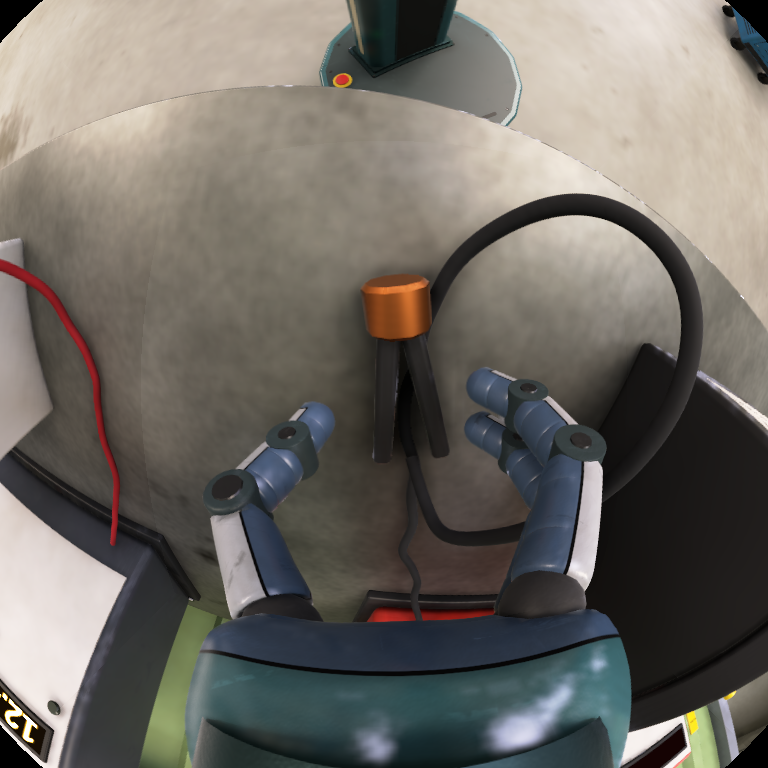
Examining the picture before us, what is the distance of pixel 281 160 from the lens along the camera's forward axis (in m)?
0.109

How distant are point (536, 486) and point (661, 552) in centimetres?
10.8

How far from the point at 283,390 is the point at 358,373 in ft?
0.144

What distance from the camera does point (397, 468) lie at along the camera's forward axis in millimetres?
191

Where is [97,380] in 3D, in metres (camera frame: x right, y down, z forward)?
(-0.214, -0.003, 0.161)

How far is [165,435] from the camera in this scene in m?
0.187

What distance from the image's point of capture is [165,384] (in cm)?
16.6

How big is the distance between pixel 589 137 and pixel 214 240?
1.288 meters

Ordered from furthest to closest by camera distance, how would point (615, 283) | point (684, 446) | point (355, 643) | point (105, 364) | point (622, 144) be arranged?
1. point (622, 144)
2. point (105, 364)
3. point (615, 283)
4. point (684, 446)
5. point (355, 643)

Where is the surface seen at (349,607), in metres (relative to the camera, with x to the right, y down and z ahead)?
(-0.043, 0.278, 0.315)

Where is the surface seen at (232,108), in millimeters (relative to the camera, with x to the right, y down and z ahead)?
(-72, -131, 93)

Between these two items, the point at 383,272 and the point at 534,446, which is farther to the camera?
the point at 383,272

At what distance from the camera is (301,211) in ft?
0.396

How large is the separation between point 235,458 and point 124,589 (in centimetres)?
23.9

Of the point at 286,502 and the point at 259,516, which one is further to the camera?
the point at 286,502

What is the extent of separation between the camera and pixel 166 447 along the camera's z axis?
0.632 feet

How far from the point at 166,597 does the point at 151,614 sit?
0.042m

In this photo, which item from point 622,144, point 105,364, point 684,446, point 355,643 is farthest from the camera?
point 622,144

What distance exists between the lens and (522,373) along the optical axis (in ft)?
0.515

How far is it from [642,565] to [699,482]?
0.054 m

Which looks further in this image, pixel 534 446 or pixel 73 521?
pixel 73 521

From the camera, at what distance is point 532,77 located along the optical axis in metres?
0.598

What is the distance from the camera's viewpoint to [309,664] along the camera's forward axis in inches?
1.06
